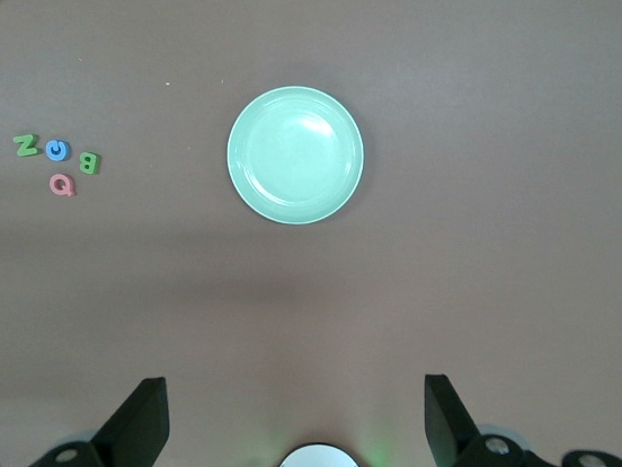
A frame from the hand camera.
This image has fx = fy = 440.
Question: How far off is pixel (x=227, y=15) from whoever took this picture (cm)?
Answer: ~62.3 cm

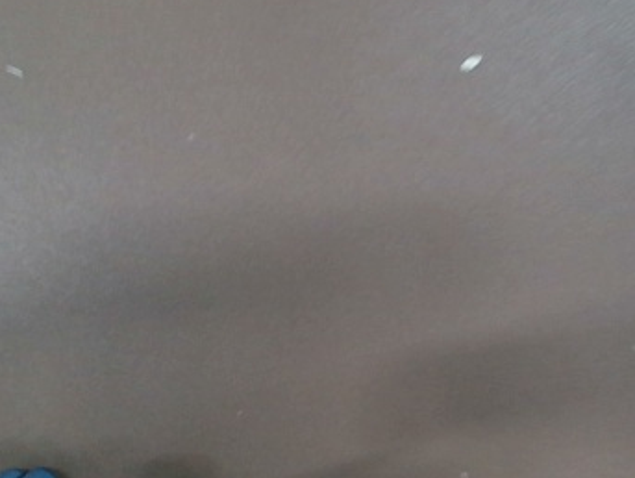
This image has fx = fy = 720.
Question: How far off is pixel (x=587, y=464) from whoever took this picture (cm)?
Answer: ~21.3 cm

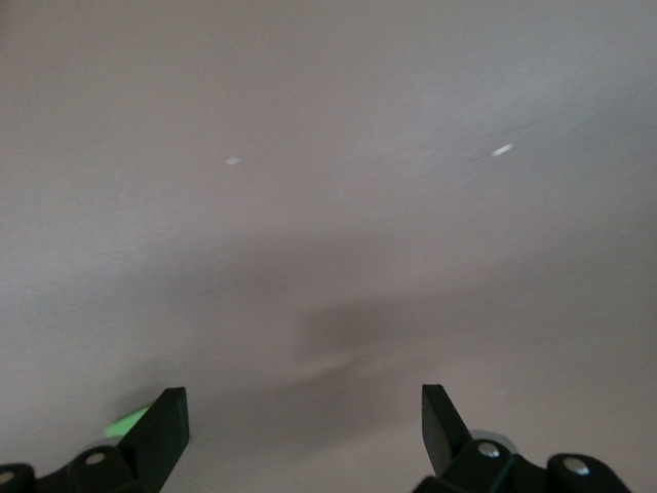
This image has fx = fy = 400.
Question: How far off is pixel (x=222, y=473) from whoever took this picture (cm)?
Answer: ~22.1 cm

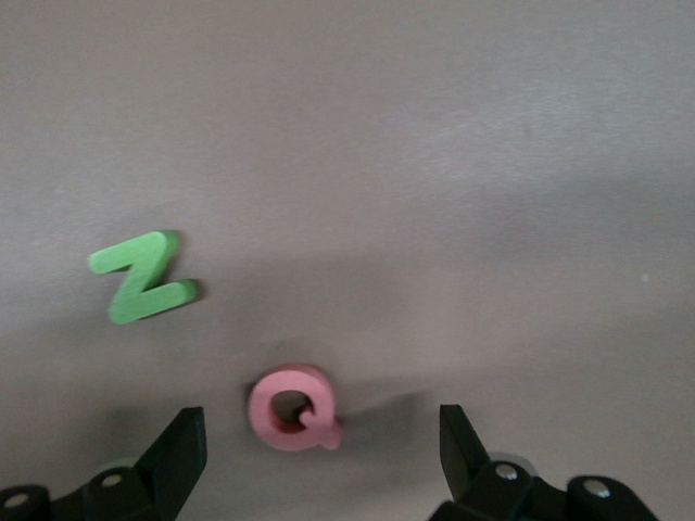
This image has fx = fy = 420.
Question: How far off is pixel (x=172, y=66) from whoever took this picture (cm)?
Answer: ~15.7 cm

